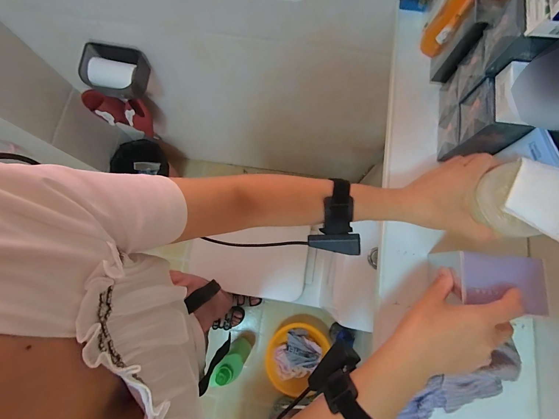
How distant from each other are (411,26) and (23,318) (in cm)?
70.0

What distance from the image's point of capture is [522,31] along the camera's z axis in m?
0.278

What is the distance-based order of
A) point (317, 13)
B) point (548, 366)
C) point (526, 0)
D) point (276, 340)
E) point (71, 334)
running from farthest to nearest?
point (276, 340), point (317, 13), point (548, 366), point (526, 0), point (71, 334)

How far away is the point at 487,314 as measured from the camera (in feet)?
0.899

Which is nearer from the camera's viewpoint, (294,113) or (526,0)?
(526,0)

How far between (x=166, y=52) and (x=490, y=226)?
35.34 inches

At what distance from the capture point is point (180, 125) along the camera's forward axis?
1.175 m

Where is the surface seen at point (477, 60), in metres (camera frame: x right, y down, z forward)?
(0.265, -0.200, 0.351)

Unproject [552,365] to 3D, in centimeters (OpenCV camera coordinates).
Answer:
(35.7, 20.4, 34.2)

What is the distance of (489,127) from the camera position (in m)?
0.329

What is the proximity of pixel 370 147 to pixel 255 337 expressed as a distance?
1.034m

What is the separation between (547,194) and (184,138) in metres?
1.263

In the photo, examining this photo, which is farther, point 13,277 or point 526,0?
point 526,0

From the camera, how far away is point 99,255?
7.38 inches

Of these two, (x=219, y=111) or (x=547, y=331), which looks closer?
(x=547, y=331)

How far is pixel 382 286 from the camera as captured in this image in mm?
396

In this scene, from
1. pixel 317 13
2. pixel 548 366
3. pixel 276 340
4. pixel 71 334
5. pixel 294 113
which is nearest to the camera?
pixel 71 334

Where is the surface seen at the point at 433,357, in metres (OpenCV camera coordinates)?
(0.157, 0.150, 0.266)

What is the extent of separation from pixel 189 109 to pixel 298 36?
0.587 m

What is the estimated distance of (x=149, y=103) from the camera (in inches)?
41.18

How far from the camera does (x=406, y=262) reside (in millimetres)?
401

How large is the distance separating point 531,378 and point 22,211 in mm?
577

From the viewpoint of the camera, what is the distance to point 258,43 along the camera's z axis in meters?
0.692
